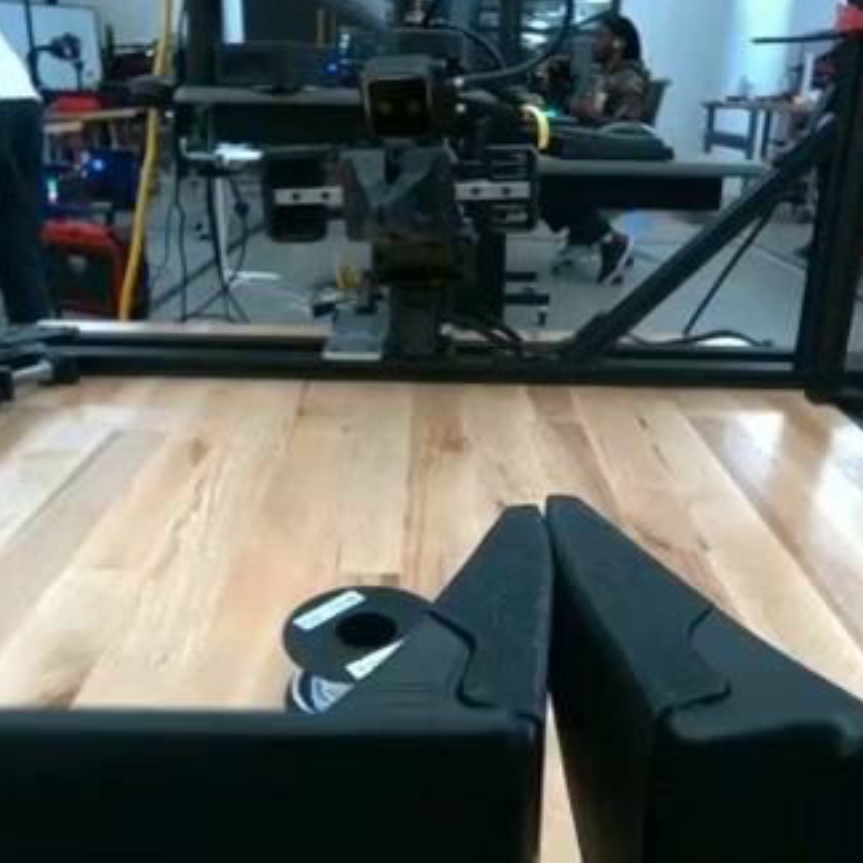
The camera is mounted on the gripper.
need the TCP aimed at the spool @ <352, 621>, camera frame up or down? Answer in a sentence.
The gripper should go down.
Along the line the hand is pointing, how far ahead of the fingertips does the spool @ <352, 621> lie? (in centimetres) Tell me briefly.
Still 21.9 centimeters.
